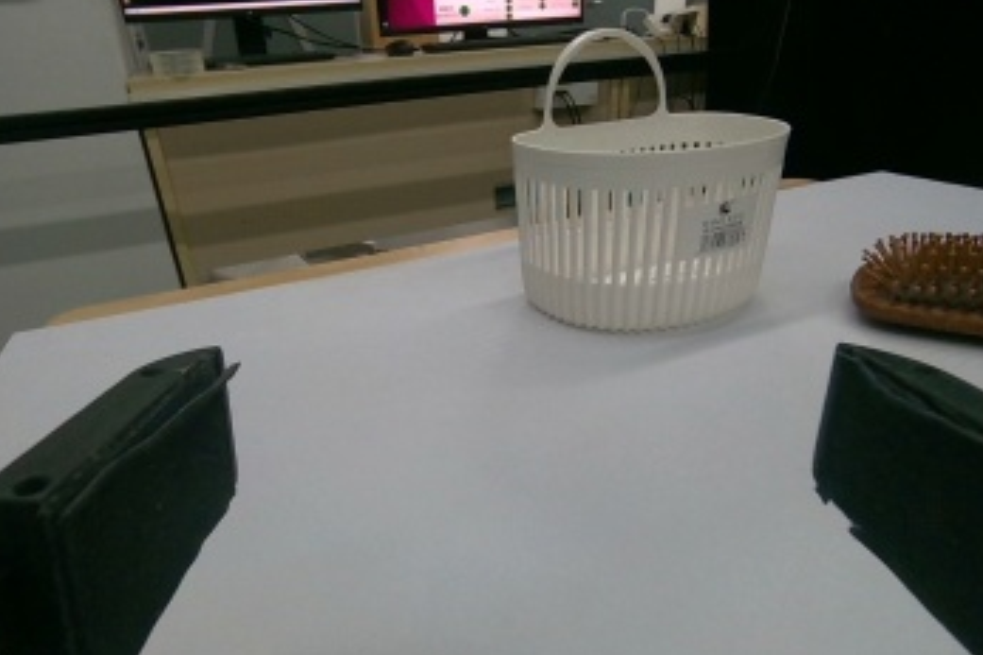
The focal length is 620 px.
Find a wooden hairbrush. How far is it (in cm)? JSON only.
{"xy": [950, 282], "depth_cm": 32.3}
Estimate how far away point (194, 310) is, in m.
0.424
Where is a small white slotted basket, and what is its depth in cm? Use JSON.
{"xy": [644, 191], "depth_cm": 30.5}
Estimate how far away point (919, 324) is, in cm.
32.3
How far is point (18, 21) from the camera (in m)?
1.123
